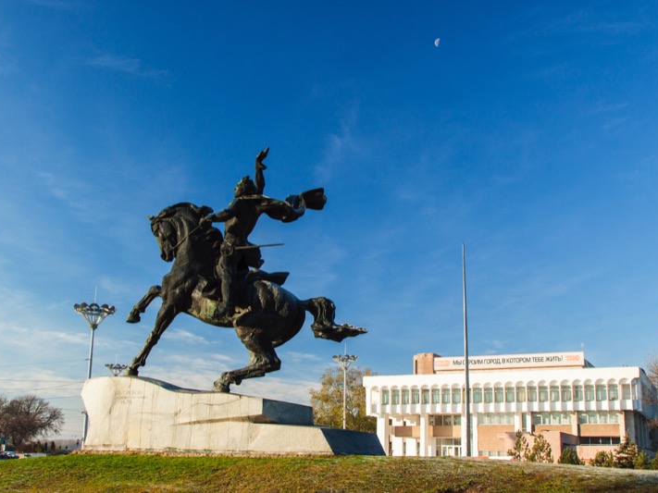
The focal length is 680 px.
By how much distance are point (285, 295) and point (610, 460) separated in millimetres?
19427

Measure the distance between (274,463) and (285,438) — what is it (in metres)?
1.07

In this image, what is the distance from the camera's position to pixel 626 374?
63.1 m

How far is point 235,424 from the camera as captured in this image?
41.6 feet

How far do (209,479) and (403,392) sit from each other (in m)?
64.4

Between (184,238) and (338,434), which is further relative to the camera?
(184,238)

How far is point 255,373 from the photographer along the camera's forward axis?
13.7 m

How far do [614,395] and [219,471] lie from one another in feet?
199

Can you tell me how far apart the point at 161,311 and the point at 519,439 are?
2650cm

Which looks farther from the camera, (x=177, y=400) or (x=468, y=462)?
(x=177, y=400)

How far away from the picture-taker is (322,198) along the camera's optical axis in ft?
49.1

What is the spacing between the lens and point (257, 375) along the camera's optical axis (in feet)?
45.2

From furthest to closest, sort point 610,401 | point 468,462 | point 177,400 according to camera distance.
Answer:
point 610,401
point 177,400
point 468,462

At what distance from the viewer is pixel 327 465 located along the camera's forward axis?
1071 cm

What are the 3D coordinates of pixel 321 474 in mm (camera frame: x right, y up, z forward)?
(-111, -3426, 10239)

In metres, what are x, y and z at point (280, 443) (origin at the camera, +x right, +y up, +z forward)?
(-0.86, -3.53, 12.20)

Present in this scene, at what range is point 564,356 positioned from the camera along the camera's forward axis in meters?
74.3

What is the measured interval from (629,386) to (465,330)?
37.3 metres

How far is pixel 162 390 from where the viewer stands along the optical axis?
1354 cm

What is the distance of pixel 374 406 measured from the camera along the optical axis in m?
73.7

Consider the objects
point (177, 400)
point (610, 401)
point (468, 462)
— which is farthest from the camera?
point (610, 401)

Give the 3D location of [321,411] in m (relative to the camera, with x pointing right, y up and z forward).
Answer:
(-0.70, -15.59, 64.41)

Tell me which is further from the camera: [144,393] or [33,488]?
[144,393]
